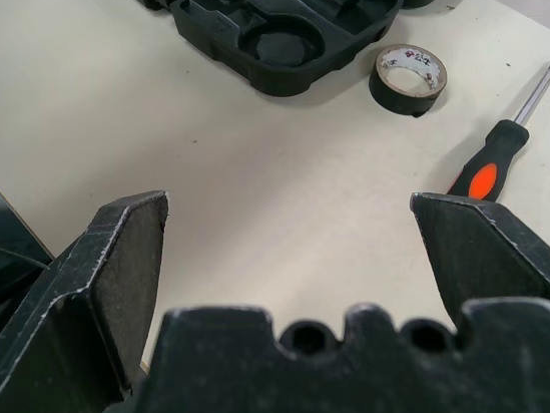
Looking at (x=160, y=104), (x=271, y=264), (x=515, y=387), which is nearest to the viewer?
(x=515, y=387)

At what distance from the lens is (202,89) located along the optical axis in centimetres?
26.7

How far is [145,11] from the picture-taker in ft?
0.98

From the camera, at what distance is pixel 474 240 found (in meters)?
0.08

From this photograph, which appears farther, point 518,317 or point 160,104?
point 160,104

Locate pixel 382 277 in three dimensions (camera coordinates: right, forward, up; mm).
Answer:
(57, 212, -37)

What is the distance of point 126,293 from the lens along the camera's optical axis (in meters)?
0.07

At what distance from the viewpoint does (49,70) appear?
269 millimetres

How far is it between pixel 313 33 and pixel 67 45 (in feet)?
0.59

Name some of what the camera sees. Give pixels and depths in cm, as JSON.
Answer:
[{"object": "roll", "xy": [408, 73], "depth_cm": 27.5}]

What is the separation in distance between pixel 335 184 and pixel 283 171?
32 mm

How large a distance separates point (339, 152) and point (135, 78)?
149 millimetres

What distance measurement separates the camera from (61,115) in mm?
252

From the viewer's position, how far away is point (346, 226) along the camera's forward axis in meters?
0.23

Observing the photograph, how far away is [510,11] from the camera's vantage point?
0.31m

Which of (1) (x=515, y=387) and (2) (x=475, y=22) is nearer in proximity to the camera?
(1) (x=515, y=387)

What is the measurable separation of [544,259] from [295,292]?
0.15 metres

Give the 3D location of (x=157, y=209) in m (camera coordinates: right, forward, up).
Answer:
(-0.028, 0.093, -0.001)
